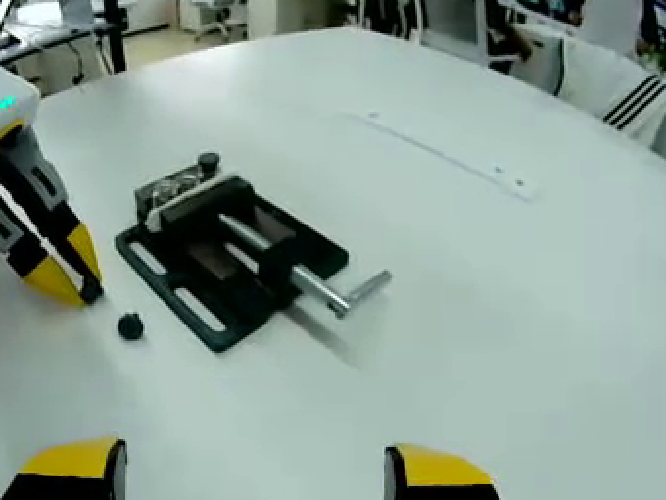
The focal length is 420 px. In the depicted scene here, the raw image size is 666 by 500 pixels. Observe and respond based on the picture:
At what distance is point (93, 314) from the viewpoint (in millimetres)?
268

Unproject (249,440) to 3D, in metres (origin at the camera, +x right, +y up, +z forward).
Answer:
(-0.044, -0.111, 0.221)

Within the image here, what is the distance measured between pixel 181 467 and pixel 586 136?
0.863m

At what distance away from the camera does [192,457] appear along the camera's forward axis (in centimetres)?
20.5

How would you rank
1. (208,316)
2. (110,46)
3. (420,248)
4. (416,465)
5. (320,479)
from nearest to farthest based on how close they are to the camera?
(416,465) → (320,479) → (208,316) → (420,248) → (110,46)

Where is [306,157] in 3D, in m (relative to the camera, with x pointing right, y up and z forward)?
(-0.029, 0.107, 0.477)

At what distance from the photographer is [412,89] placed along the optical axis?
0.727 metres

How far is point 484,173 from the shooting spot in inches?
19.87

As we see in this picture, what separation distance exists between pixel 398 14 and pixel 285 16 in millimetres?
1252

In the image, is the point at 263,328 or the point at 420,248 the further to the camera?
the point at 420,248

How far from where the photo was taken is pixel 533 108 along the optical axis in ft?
2.520

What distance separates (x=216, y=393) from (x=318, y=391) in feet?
0.209

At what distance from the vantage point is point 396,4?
372.4cm

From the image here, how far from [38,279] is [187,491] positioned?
173 mm

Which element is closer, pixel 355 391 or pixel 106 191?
pixel 355 391

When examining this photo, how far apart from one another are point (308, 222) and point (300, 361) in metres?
0.151

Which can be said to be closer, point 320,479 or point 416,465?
point 416,465

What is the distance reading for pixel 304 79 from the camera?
2.305ft

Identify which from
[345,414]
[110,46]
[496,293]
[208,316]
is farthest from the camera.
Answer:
[110,46]

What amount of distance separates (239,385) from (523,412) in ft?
0.644

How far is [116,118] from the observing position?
1.736 feet

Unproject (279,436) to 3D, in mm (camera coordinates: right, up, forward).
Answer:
(-28, -109, 225)

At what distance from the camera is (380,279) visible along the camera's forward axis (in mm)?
301
